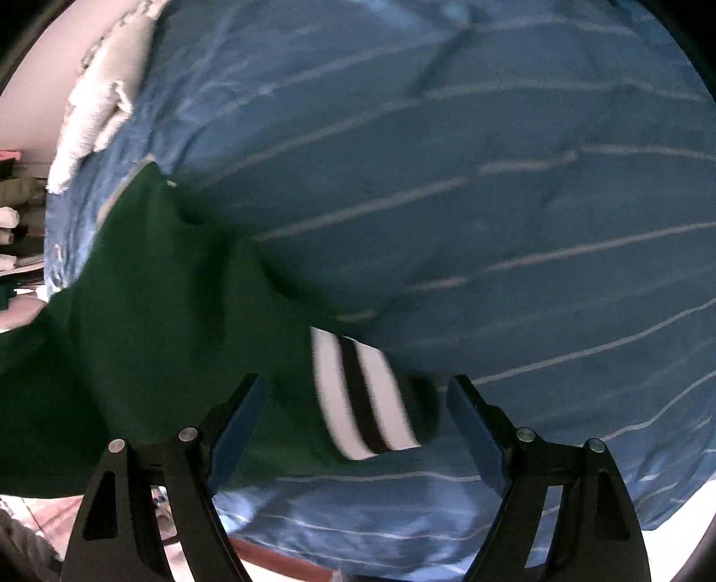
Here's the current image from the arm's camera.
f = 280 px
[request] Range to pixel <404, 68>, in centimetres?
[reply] about 15 cm
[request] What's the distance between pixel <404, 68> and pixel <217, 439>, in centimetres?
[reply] about 24 cm
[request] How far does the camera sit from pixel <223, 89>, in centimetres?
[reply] about 19 cm
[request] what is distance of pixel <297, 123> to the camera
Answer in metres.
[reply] about 0.17 m
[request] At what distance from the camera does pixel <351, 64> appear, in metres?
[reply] about 0.15 m
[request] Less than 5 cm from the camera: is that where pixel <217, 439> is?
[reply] no
